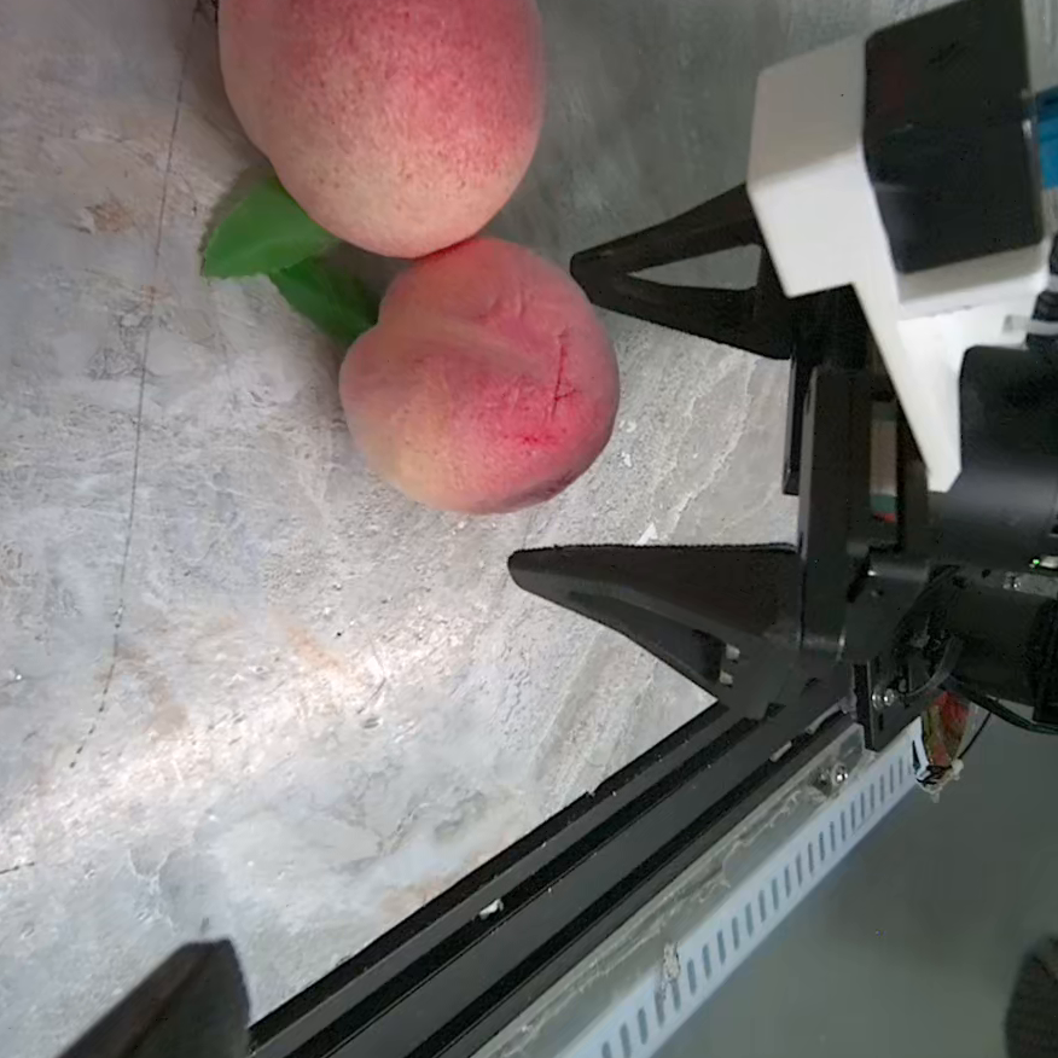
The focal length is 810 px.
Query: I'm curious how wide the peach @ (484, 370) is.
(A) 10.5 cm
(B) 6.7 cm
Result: B
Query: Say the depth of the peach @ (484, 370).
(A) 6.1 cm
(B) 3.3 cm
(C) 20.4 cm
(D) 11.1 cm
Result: C
